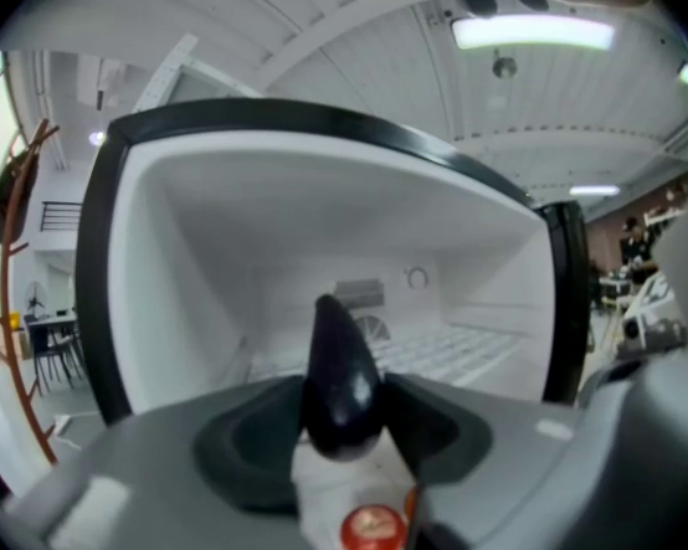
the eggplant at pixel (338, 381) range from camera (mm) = 86
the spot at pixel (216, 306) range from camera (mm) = 124
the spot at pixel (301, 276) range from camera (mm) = 268
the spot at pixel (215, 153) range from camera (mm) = 57
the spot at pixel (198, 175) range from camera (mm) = 62
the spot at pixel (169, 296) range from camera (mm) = 65
